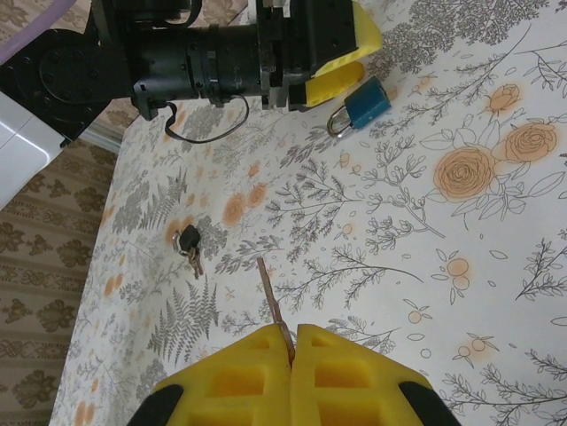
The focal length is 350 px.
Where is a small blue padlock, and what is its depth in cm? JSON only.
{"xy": [367, 104], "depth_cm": 29.9}
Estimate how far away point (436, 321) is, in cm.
21.7
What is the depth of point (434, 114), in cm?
26.5
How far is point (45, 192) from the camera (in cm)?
80.0
